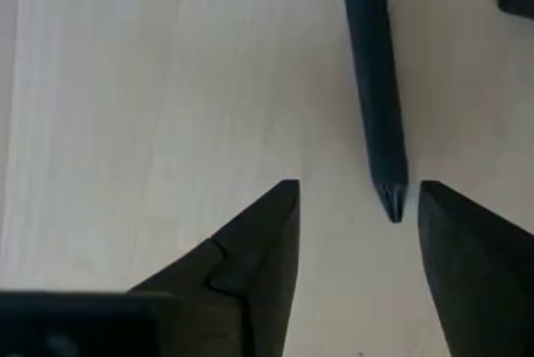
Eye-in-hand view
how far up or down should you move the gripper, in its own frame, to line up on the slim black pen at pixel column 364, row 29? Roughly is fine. 4 centimeters up.
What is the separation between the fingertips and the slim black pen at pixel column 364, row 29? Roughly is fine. About 4 centimeters.
